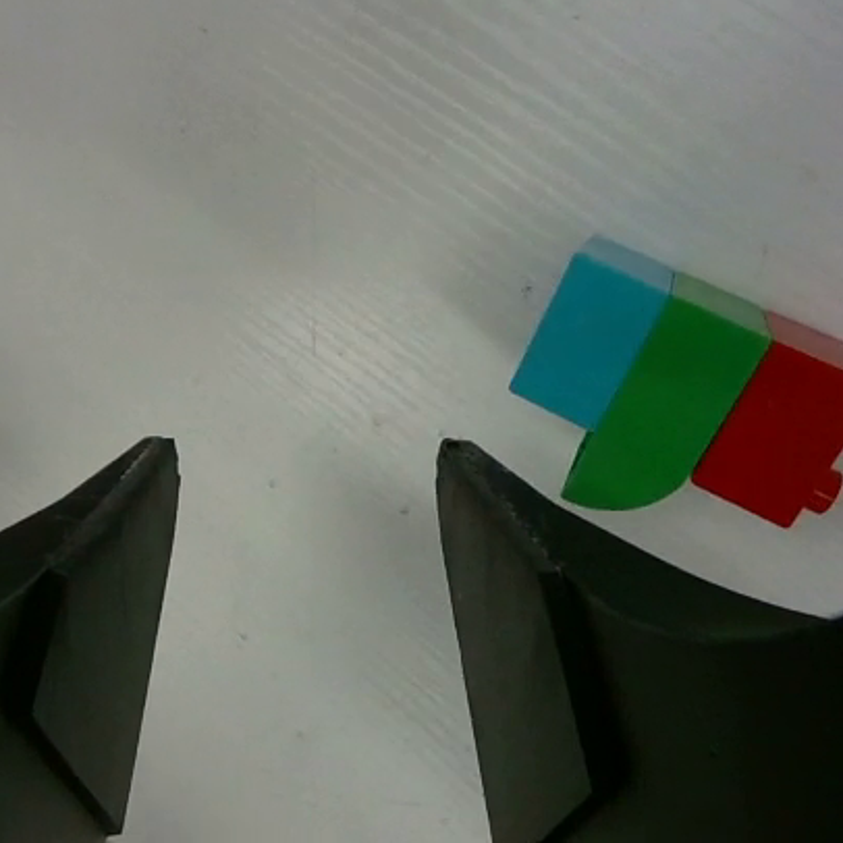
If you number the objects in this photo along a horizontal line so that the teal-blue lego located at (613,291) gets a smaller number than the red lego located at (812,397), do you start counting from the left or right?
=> left
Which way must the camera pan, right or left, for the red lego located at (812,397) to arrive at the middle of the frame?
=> right
